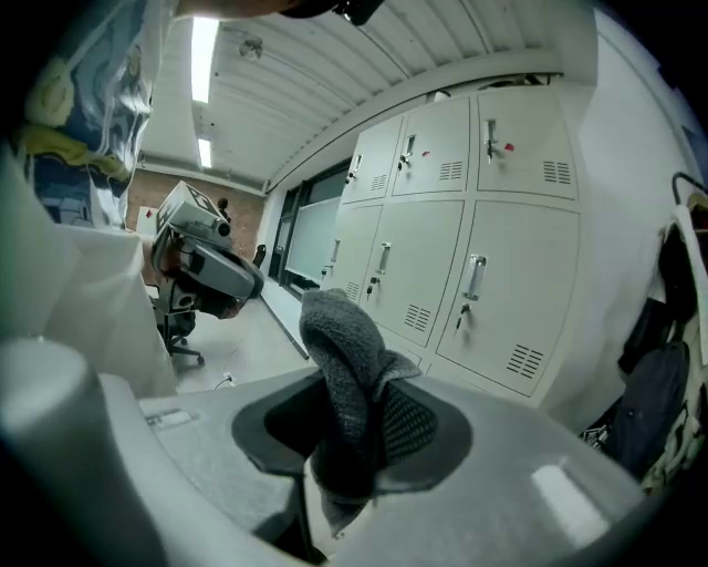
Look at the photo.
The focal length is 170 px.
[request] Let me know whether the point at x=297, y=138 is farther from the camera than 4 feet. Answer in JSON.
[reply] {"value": true}
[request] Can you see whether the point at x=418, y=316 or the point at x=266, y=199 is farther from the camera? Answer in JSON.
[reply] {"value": "point at x=266, y=199"}
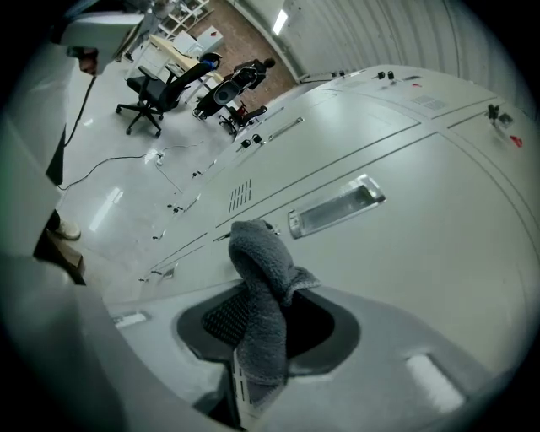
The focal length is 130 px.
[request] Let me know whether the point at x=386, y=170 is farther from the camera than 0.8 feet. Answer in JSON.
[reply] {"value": false}
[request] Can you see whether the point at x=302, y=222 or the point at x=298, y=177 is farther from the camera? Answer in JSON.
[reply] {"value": "point at x=298, y=177"}
